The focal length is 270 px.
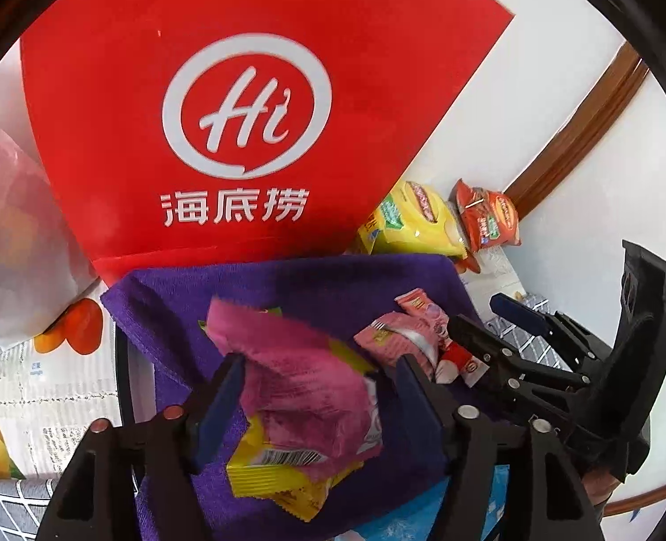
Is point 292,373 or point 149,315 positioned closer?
point 292,373

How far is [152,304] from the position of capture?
16.5cm

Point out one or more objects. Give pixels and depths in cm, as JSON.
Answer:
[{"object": "yellow packet", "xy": [280, 475], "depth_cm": 9.9}, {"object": "magenta packet", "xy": [307, 386], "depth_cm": 10.3}]

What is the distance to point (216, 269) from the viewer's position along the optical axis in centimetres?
19.1

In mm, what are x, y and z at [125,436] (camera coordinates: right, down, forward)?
(-64, 50, 54)

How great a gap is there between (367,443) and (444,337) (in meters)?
0.158

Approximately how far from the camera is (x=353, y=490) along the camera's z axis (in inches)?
6.11

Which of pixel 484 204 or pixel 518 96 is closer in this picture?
pixel 518 96

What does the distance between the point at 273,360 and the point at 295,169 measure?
109mm

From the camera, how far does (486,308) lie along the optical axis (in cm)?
34.1

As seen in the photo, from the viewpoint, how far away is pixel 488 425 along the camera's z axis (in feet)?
0.207

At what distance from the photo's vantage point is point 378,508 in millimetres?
134

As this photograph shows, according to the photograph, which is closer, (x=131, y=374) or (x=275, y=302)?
(x=131, y=374)

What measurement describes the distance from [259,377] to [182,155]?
0.377 feet

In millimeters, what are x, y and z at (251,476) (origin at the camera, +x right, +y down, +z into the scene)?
(-36, 93, 94)

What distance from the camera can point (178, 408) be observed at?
0.068m

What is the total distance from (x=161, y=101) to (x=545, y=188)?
648 millimetres

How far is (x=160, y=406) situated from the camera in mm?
144
